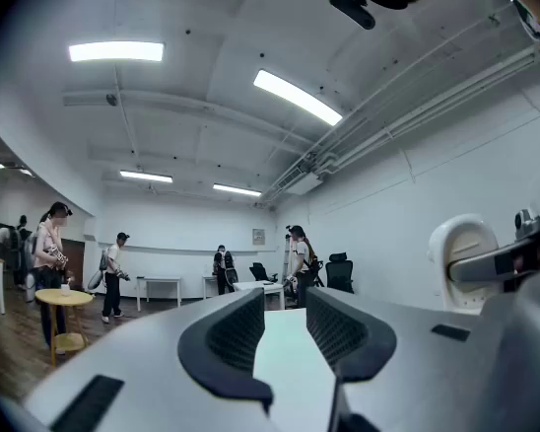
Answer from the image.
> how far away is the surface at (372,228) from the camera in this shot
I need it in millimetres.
2377
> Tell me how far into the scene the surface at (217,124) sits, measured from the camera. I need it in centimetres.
231.4
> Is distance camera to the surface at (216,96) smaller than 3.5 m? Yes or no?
Yes.
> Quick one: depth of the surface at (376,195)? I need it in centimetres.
237.2
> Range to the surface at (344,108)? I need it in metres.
2.147
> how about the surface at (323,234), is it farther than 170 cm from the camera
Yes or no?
Yes.
